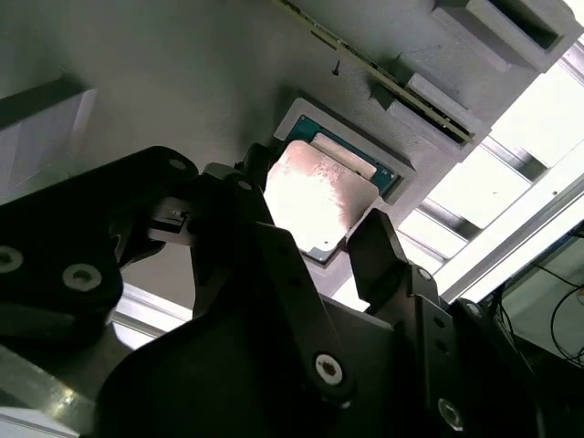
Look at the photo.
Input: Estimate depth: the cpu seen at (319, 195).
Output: 14.6 centimeters
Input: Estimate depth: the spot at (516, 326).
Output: 121.9 centimeters
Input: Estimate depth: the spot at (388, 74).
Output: 12.9 centimeters
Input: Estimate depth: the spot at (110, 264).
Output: 7.1 centimeters
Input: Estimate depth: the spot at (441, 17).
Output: 12.4 centimeters
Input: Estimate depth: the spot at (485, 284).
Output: 19.9 centimeters
